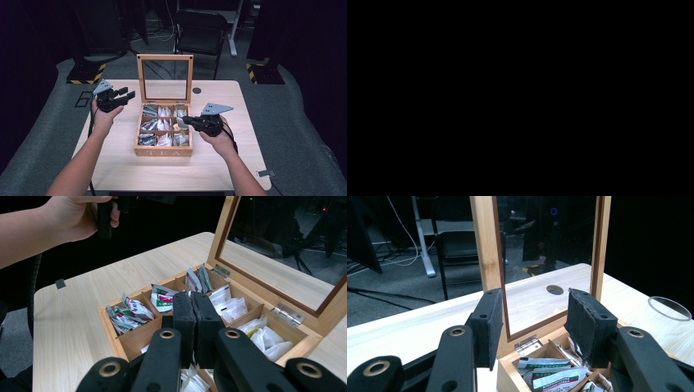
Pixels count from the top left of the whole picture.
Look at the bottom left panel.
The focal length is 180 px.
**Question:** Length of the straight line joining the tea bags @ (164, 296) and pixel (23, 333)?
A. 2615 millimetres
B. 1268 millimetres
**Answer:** B

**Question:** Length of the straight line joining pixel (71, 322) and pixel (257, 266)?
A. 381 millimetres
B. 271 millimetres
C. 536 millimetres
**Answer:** A

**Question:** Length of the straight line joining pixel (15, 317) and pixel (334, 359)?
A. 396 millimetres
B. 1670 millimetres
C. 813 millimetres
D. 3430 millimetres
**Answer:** B

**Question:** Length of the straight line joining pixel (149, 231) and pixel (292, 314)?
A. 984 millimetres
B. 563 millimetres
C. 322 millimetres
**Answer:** A

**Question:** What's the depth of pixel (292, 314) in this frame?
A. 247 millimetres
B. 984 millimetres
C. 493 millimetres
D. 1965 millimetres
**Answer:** A

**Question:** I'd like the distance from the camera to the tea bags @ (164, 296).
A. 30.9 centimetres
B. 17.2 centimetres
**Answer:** A

